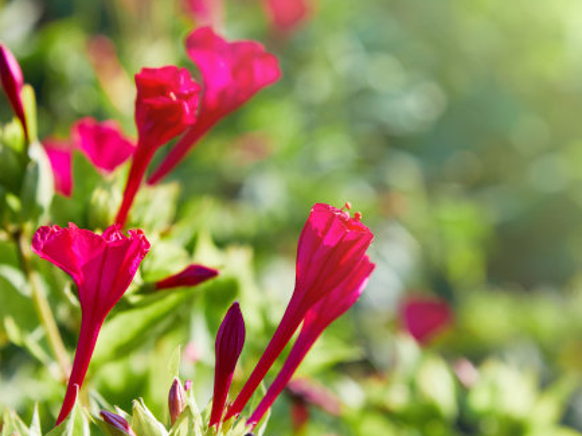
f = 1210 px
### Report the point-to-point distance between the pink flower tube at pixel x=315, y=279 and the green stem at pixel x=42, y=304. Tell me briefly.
Somewhere around 0.067 m.

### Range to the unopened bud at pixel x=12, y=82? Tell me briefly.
Maybe 0.262 m.

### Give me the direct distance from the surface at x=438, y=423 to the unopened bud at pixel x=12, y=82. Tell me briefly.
Just about 0.159 m.

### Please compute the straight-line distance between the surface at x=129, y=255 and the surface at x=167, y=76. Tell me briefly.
0.042 m

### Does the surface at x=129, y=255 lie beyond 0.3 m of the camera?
no

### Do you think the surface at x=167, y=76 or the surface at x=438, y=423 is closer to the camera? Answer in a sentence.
The closer one is the surface at x=167, y=76.

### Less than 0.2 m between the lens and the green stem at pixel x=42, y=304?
no

